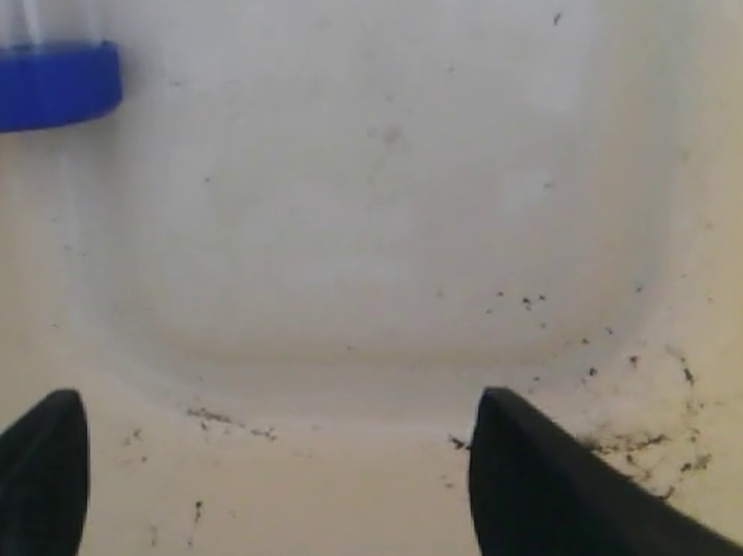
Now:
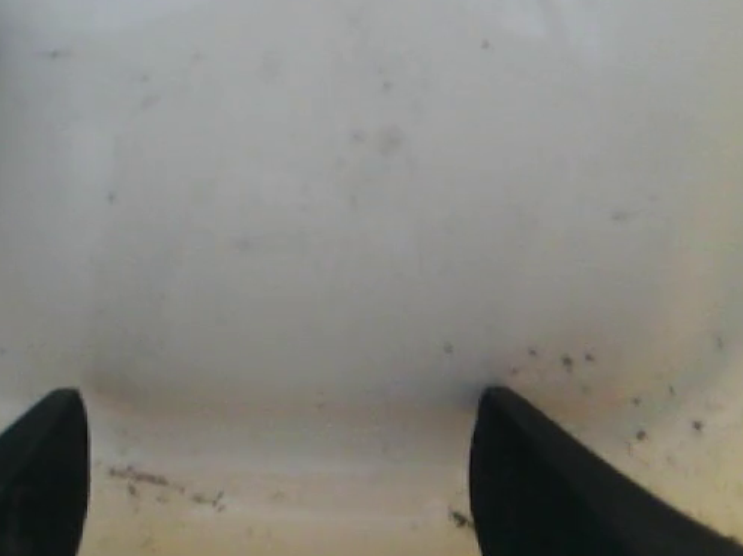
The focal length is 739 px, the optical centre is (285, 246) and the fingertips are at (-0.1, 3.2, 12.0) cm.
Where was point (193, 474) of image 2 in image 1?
[250, 412]
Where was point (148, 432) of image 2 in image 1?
[217, 378]
